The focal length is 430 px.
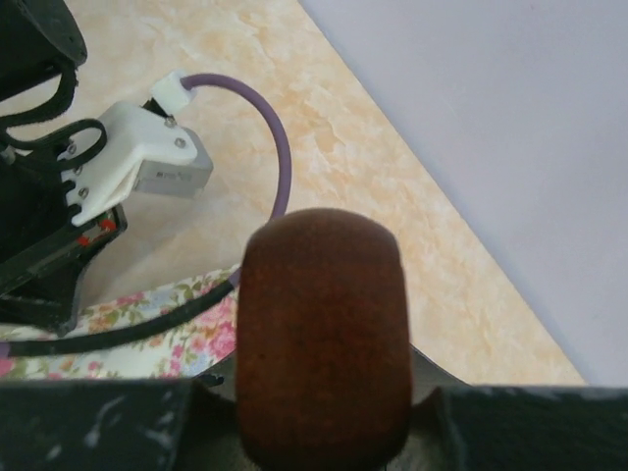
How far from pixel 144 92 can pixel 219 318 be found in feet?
0.673

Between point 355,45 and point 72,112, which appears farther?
point 355,45

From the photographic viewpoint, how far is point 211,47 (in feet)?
1.344

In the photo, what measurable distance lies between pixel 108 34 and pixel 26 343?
260mm

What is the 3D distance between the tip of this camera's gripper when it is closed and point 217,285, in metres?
0.228

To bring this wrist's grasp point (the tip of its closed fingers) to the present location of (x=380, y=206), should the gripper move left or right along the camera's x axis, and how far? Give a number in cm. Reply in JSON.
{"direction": "right", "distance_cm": 6.3}

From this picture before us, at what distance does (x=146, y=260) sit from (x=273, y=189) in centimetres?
12.6

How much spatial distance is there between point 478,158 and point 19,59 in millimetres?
376

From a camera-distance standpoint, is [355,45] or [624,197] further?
[355,45]

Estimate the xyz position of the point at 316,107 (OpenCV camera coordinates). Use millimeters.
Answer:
(3, -131, 437)

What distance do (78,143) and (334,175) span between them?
24.2cm

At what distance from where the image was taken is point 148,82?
38.1cm

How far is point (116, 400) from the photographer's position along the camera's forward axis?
3.4 centimetres

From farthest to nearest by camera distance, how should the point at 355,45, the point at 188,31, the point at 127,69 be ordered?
the point at 355,45
the point at 188,31
the point at 127,69

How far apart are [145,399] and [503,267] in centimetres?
50.4

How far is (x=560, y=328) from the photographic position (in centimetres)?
47.8

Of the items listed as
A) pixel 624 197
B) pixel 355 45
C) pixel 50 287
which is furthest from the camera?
pixel 355 45

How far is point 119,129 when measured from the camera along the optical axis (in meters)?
0.226

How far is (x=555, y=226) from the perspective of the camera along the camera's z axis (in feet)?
1.303

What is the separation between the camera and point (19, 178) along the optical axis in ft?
0.703

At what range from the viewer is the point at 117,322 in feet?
1.082

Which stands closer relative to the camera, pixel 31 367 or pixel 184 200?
pixel 31 367

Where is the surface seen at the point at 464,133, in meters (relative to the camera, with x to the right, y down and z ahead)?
(0.150, -0.101, 0.412)

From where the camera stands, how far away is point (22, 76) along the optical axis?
0.522 feet

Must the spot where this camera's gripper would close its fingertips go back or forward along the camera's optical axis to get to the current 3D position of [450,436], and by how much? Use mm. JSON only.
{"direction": "back", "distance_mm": 118}

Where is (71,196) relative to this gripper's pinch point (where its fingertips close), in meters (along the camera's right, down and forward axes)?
(-0.132, -0.042, 0.079)

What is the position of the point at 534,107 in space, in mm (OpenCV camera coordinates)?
(185, -107, 342)
